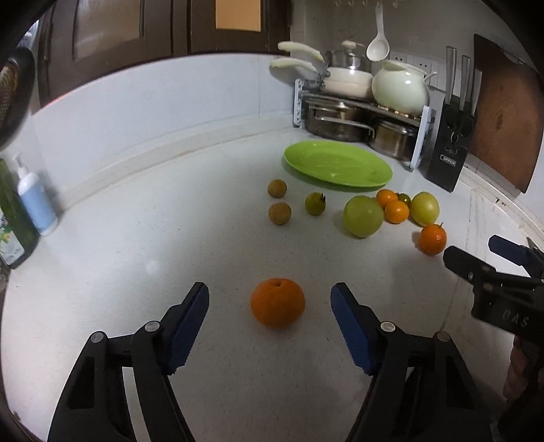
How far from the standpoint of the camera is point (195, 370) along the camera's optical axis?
0.426 ft

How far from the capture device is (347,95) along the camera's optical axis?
1.481ft

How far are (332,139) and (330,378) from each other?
0.572 metres

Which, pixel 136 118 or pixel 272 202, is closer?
pixel 272 202

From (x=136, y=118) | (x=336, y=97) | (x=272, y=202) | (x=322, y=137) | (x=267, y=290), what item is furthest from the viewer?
(x=322, y=137)

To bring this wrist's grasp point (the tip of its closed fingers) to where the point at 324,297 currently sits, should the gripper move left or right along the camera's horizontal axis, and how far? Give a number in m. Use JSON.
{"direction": "right", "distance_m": 0.051}

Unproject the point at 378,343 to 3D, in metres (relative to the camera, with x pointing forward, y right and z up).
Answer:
(0.063, 0.041, -0.043)

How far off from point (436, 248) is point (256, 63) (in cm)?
58.8

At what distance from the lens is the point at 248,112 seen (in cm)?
52.1

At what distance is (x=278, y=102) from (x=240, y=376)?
0.666 metres

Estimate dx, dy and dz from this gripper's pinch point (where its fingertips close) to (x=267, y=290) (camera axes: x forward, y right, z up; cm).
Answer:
(2.1, -0.1, -1.0)

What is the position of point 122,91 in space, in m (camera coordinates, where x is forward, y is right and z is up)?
(0.285, -0.311, 0.295)

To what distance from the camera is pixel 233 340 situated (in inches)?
5.99

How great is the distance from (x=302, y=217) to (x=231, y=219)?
0.092 metres

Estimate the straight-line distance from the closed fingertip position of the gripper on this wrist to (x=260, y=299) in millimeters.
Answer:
25

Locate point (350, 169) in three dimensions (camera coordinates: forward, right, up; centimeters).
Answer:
(38.0, 16.0, 12.3)

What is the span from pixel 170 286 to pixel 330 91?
593 mm

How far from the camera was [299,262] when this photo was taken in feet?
0.705

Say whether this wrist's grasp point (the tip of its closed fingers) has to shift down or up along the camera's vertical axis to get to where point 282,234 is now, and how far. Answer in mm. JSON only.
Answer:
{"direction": "up", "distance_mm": 31}

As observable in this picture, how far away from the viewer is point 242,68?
16.74 inches

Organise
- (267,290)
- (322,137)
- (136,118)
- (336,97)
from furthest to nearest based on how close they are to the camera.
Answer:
(322,137) > (336,97) > (136,118) > (267,290)

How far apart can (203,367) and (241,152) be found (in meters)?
0.429

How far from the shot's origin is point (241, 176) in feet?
1.180

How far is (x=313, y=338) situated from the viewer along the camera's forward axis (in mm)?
153

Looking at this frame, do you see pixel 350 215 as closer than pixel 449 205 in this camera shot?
Yes

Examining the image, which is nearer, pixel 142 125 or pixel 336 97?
pixel 142 125

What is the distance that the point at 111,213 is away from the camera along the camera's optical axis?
0.286 metres
